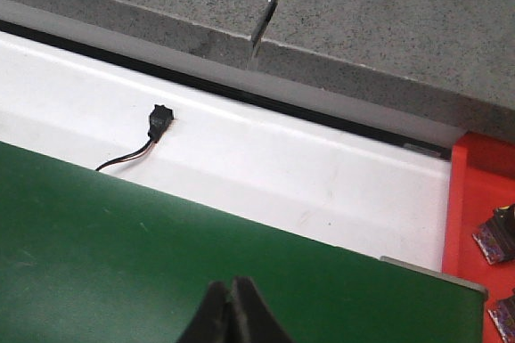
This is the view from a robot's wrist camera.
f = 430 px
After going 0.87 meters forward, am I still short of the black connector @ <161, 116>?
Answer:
No.
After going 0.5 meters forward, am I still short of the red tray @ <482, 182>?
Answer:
No.
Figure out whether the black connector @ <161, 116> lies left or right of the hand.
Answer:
Left.
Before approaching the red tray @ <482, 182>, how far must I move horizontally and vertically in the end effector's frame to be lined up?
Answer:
0.252 meters right; 0.070 meters down.
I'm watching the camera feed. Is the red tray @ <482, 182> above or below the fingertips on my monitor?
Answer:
Above.
